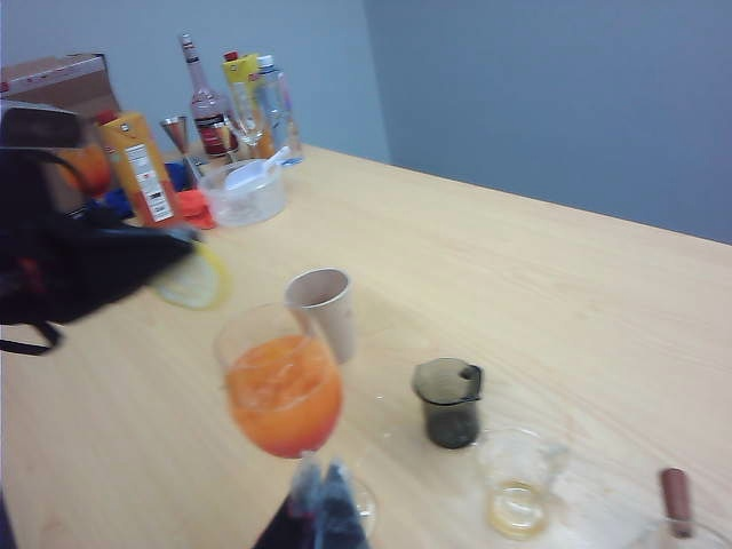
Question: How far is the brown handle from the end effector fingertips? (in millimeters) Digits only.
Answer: 361

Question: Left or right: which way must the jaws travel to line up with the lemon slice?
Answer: left

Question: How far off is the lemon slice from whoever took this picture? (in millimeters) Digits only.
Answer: 309

